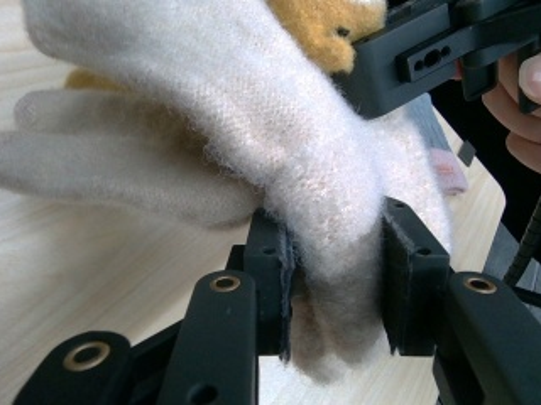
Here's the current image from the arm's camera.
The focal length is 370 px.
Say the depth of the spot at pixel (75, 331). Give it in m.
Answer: 0.186 m
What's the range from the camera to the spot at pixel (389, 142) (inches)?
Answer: 4.9 in
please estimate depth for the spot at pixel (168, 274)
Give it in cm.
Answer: 21.9 cm
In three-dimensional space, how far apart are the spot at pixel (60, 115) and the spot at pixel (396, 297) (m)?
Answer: 0.097 m
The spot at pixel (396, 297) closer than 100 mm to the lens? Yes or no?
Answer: yes
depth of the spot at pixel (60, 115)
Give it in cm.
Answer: 10.2 cm
